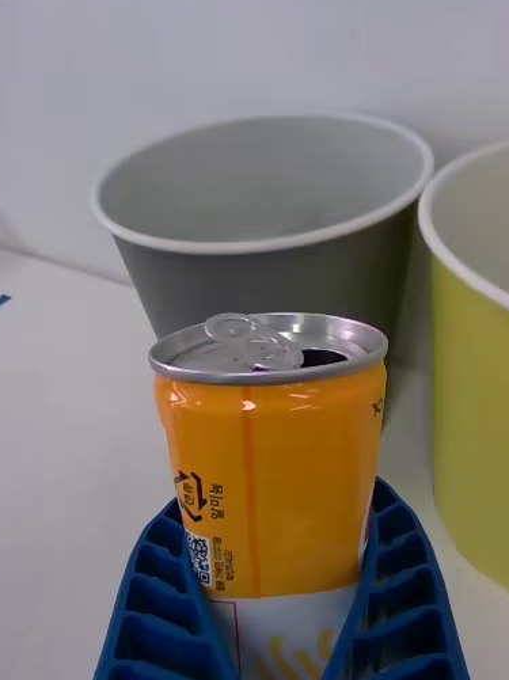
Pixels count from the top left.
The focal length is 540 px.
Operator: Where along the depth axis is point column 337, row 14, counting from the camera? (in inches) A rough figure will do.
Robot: Depth: 14 in.
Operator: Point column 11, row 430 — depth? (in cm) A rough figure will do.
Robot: Maybe 51 cm.
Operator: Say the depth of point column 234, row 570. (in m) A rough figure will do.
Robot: It's about 0.11 m away.
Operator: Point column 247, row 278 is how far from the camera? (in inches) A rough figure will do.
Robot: It's about 11 in away.
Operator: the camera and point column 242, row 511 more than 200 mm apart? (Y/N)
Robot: N
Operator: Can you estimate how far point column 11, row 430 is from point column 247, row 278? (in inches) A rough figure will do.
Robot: 14 in or so.
